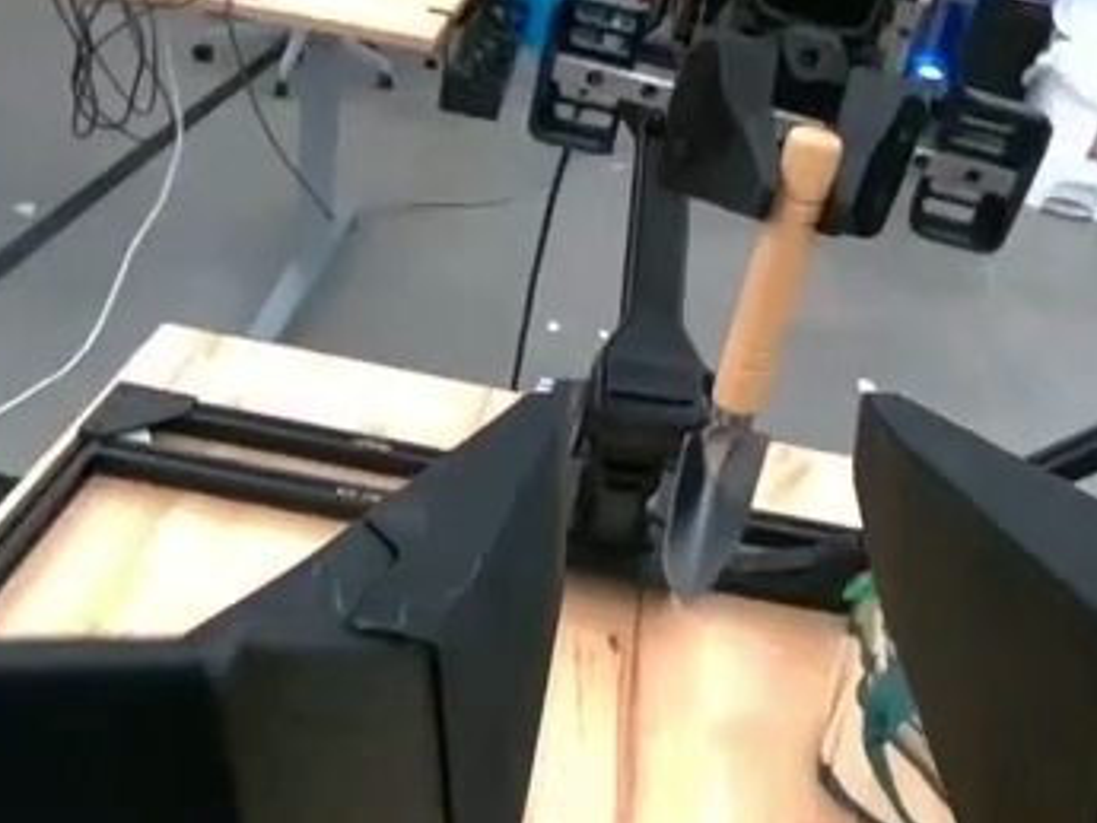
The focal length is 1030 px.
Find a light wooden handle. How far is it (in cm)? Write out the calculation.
Position in the image: (812, 154)
Opposite edges: (734, 411), (820, 128)
Size in the image = √((820 - 734)² + (411 - 128)²) = 296 px
Physical size ≈ 9.2 cm
Distance = focal length · physical size / size in the image = 1030 · 9.2 / 296 = 32.0 cm
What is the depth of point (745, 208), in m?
0.31
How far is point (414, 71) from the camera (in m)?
3.78
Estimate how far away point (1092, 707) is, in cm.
6.2
